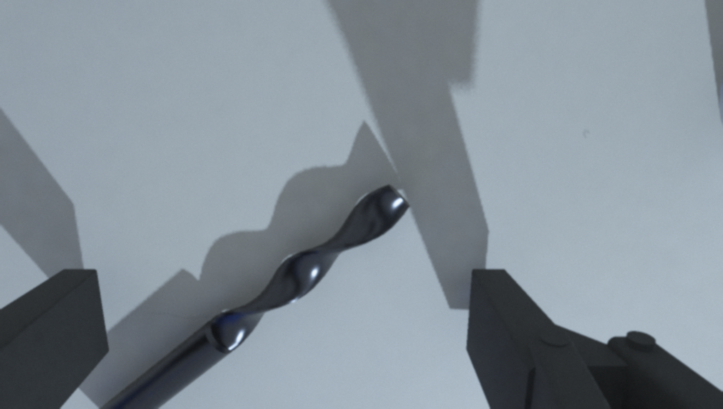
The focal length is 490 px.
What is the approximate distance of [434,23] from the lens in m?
0.11

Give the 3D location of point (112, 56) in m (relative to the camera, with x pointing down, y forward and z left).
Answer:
(-0.034, 0.113, 0.057)

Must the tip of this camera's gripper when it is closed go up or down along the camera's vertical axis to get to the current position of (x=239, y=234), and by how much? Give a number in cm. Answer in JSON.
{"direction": "up", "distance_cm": 1.9}

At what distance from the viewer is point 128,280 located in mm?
129

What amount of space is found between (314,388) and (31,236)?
0.277 feet

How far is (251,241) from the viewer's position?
126 mm

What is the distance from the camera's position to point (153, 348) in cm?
13.5

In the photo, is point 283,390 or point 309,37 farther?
point 283,390

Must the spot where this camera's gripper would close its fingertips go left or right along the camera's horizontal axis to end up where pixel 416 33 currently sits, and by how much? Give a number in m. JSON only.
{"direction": "right", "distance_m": 0.031}

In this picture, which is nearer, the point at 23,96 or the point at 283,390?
the point at 23,96

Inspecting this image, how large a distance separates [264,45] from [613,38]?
7.9 cm

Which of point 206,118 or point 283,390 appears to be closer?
point 206,118

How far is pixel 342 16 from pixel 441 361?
0.09 metres

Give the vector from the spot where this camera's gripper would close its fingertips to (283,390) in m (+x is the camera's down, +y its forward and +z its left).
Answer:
(0.026, 0.015, 0.003)

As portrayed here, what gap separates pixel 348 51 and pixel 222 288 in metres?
0.07

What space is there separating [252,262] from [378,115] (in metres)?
0.05

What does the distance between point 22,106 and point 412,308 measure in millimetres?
108

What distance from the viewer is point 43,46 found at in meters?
0.11

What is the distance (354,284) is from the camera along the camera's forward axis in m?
0.13

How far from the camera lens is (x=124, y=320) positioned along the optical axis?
0.13 metres

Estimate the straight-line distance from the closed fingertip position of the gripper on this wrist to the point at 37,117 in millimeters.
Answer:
76

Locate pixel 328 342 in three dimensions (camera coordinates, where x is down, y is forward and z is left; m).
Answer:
(0.038, 0.134, 0.009)

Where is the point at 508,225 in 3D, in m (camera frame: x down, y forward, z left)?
(0.005, 0.123, -0.037)

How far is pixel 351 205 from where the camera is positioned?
12.2 centimetres

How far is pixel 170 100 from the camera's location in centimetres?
11.6
